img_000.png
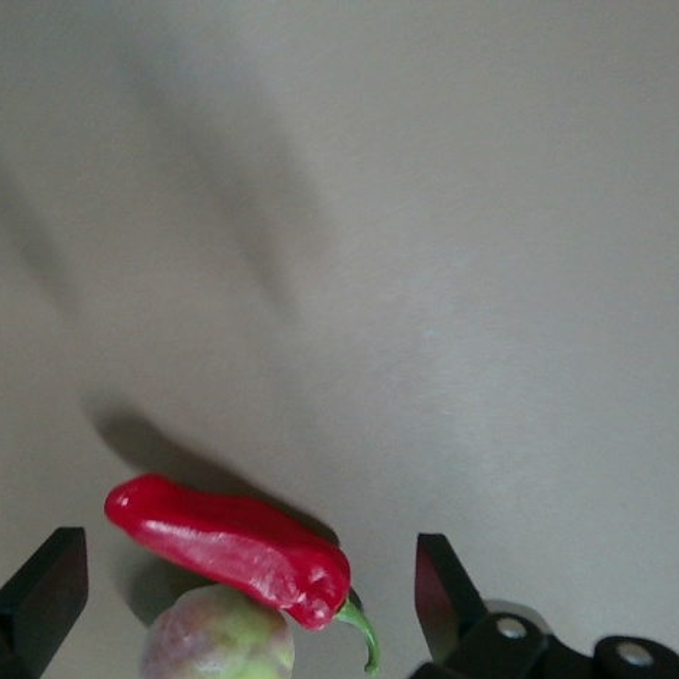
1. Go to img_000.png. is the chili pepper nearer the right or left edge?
left
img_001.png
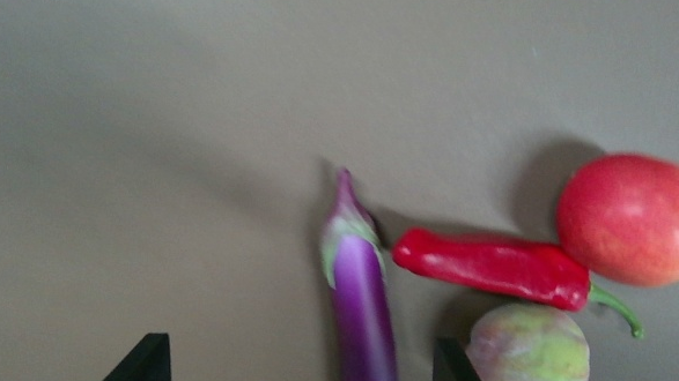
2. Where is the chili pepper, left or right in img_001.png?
right
